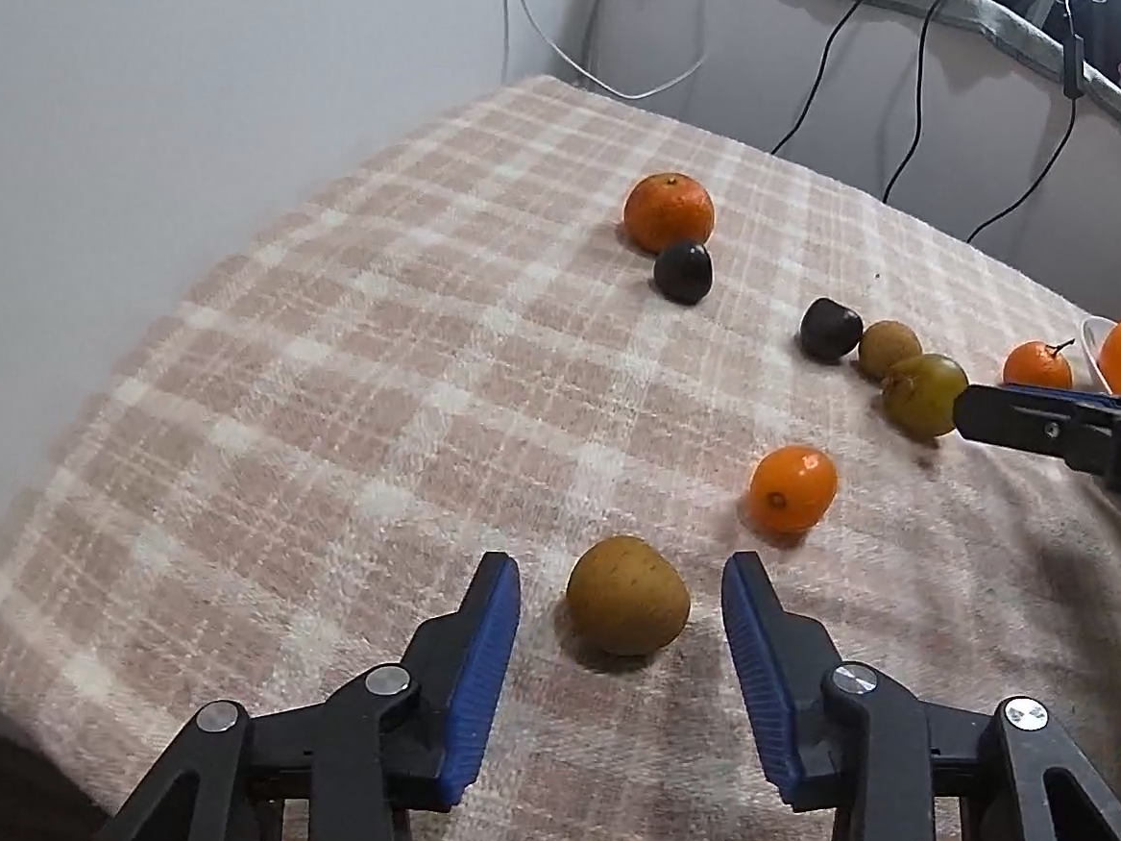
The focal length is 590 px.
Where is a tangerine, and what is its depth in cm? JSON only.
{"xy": [668, 209], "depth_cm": 23.8}
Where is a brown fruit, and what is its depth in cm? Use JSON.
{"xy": [891, 343], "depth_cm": 21.8}
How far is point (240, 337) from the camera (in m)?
0.16
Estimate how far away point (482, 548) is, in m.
0.14
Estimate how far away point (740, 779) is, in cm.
11.2
